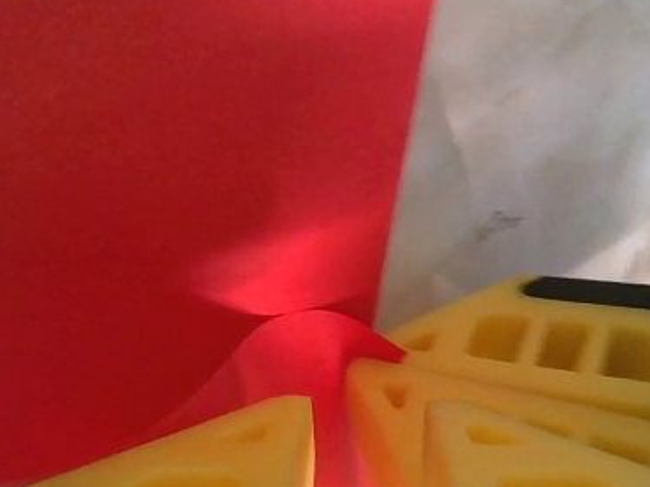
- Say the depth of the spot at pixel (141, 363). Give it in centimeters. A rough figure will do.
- about 11 centimeters
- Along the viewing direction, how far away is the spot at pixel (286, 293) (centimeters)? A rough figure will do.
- about 12 centimeters
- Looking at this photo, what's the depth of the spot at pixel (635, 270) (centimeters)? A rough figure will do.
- about 20 centimeters
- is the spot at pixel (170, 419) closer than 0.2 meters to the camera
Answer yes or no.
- yes
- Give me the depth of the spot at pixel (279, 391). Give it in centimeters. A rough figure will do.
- about 11 centimeters
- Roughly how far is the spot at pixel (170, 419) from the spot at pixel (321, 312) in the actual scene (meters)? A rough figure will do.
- about 0.03 meters
